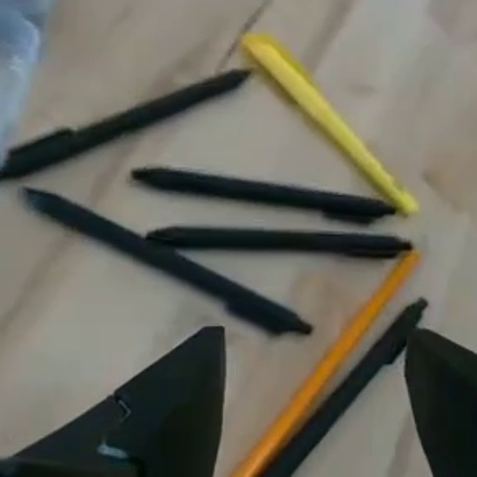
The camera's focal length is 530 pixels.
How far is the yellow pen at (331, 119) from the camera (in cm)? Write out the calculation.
Physical span ≈ 15.5 cm
Edge pixels: (251, 35), (416, 208)
Apparent span = sqrt((416 - 251)^2 + (208 - 35)^2) = 239 px
Distance = focal length * physical span / apparent span = 530 * 15.5 / 239 = 34.4 cm
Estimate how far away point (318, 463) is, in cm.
28.4
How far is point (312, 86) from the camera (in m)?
0.344
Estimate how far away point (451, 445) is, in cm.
8.5
